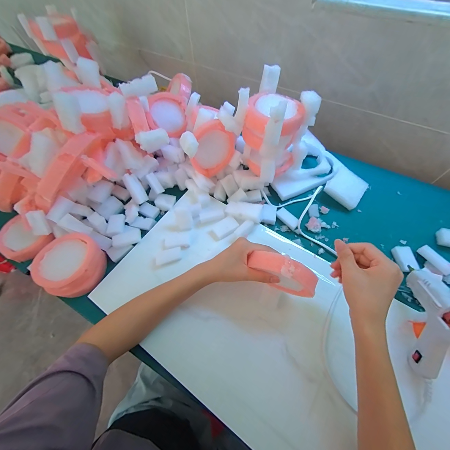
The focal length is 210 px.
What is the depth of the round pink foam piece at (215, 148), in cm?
44.0
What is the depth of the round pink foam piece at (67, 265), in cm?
38.6
